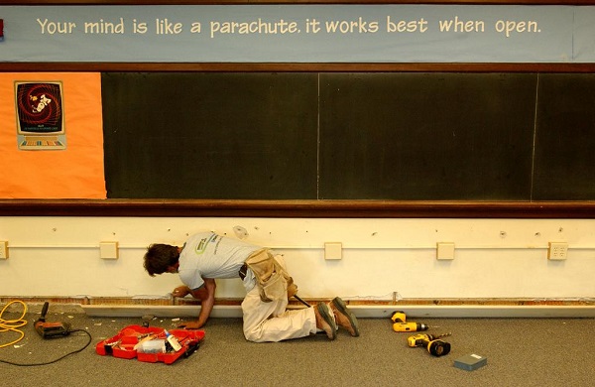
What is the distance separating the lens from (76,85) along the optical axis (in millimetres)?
3807

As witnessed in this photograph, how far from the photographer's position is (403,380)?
298 centimetres

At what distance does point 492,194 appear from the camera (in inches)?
152

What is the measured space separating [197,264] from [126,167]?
0.95 meters

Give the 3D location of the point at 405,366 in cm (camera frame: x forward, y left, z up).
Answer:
(315, -63, -102)

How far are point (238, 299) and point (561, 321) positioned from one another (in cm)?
235

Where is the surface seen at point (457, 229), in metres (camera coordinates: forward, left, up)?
(3.89, -1.16, -0.26)

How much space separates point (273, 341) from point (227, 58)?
1.97 metres

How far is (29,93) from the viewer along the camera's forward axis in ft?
12.5

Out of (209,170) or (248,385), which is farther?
(209,170)

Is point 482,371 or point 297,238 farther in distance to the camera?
point 297,238

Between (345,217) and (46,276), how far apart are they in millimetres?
2264

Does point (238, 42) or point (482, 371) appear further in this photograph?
point (238, 42)

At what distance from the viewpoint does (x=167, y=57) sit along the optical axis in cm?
376

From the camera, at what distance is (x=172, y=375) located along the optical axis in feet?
10.0

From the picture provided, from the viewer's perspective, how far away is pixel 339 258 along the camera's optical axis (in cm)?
389

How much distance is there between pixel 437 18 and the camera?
3.71 m

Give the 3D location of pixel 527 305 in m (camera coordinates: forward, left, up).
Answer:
(3.96, -1.70, -0.83)

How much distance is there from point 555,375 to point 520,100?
6.08ft

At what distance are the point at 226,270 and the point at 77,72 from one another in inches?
69.3

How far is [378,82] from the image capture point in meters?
3.78
